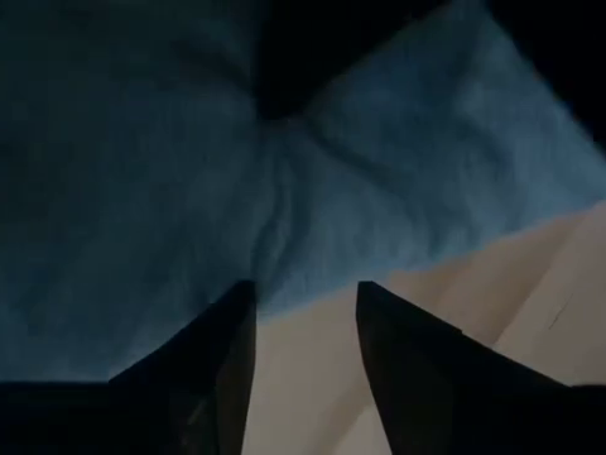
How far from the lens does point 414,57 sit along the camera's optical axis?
0.499ft

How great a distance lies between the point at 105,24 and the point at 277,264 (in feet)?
0.32

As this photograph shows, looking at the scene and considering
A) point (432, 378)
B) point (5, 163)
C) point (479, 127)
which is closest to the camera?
point (432, 378)

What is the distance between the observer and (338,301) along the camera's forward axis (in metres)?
0.17

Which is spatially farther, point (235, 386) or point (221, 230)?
point (221, 230)

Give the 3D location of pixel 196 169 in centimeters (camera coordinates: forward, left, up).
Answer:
(14.0, 3.7, 2.0)

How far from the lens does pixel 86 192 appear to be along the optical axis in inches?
5.11

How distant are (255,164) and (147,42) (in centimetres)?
5.3

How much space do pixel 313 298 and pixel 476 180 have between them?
8.2 centimetres

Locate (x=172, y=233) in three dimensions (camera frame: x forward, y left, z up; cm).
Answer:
(14.1, 4.6, -0.2)

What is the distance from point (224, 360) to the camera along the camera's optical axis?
0.07 metres

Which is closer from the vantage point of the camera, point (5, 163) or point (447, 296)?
point (5, 163)

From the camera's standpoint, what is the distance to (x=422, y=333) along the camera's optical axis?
76mm

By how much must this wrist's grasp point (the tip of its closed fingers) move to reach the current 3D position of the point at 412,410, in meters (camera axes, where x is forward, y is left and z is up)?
(-0.035, -0.018, -0.013)

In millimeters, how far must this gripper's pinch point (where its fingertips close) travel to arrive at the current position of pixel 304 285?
48

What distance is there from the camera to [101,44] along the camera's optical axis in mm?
122

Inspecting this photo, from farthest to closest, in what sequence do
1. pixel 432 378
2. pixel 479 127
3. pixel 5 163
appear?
pixel 479 127, pixel 5 163, pixel 432 378

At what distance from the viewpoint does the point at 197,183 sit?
5.56 inches

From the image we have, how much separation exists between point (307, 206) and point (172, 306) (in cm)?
6.1

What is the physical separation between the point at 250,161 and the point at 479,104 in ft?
0.30

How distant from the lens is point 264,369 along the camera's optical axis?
0.17 meters

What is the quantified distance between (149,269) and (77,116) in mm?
55

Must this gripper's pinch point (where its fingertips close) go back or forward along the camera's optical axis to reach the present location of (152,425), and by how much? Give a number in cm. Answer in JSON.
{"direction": "back", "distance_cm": 7.1}

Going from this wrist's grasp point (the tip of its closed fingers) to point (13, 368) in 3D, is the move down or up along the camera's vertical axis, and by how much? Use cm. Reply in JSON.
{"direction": "down", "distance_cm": 2.7}

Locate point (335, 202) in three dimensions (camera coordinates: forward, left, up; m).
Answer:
(0.157, -0.012, 0.009)

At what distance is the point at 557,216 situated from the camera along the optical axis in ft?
0.64
